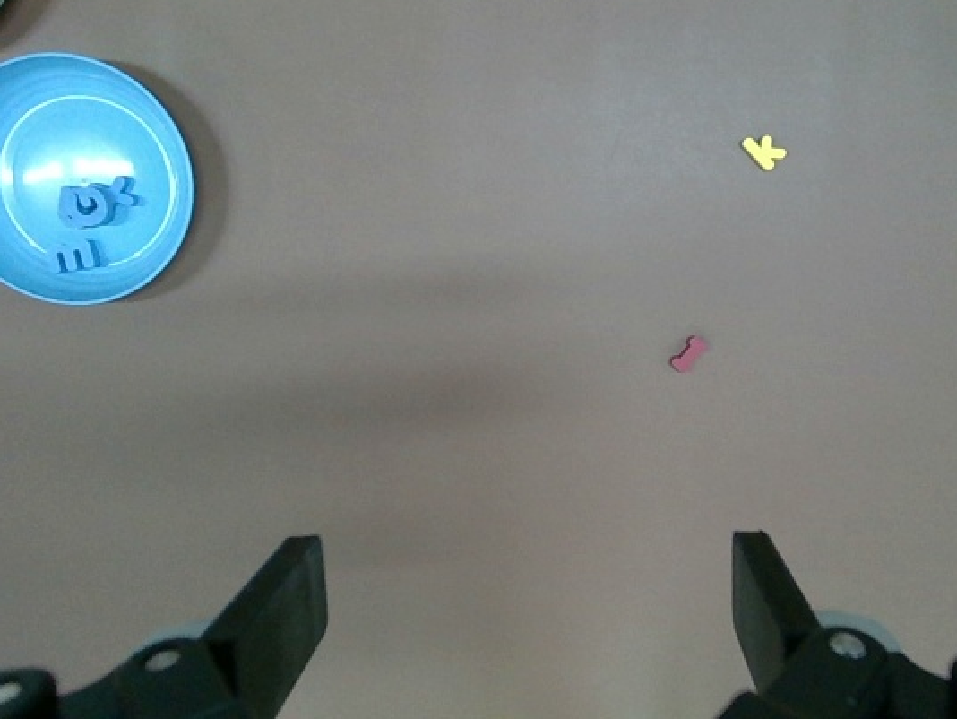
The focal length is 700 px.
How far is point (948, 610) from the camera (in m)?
0.65
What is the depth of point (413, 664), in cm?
63.8
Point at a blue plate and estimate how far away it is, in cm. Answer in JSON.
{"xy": [95, 173], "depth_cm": 56.2}
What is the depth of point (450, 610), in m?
0.63
